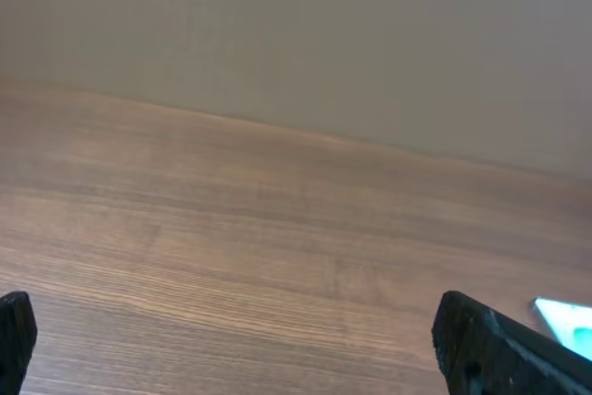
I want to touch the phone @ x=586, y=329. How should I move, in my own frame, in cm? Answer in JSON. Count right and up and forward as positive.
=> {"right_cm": 29.2, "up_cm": -20.0, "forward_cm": 17.7}
